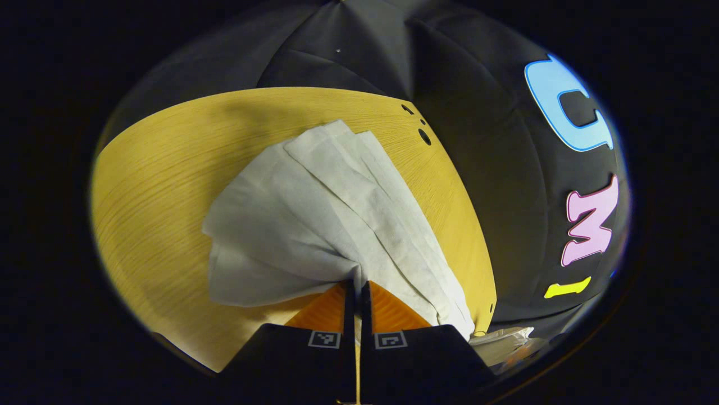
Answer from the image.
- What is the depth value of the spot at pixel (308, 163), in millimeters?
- Roughly 145 millimeters from the viewpoint.
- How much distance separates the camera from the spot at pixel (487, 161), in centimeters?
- It's about 42.7 centimeters away.
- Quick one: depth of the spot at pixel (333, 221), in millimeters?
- The spot at pixel (333, 221) sits about 144 millimeters away.
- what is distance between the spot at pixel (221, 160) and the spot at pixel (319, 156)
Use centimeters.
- roughly 8.5 centimeters
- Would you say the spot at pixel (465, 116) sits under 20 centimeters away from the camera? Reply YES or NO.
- NO.
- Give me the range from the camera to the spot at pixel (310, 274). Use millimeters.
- Maybe 119 millimeters.
